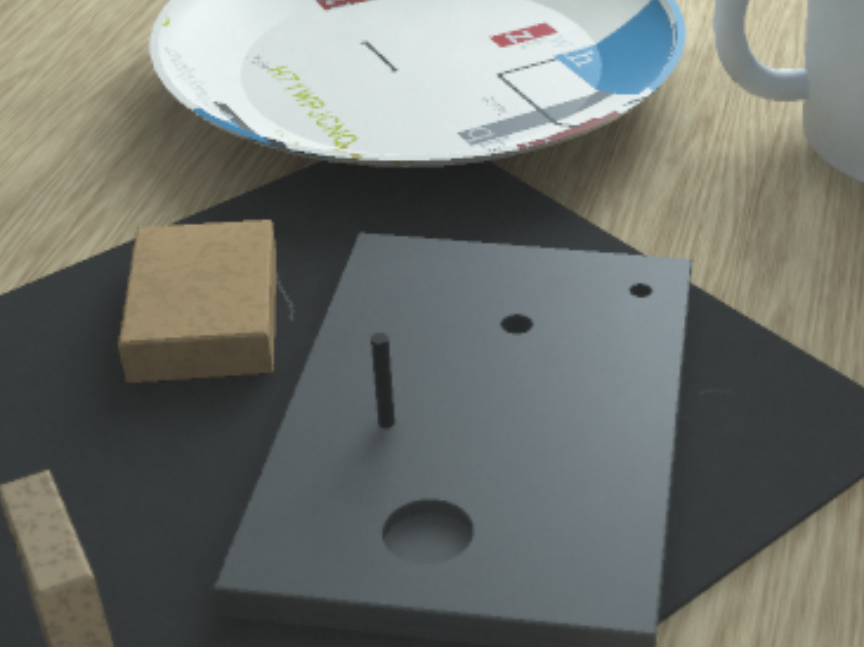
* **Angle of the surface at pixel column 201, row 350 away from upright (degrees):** 2
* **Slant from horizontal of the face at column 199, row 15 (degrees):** 33
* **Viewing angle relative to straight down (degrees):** 53
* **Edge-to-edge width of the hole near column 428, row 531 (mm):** 20
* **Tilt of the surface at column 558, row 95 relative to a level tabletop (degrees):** 0
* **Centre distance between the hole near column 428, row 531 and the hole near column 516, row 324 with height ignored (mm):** 79
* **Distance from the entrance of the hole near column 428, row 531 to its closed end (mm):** 4
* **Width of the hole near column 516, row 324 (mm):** 9
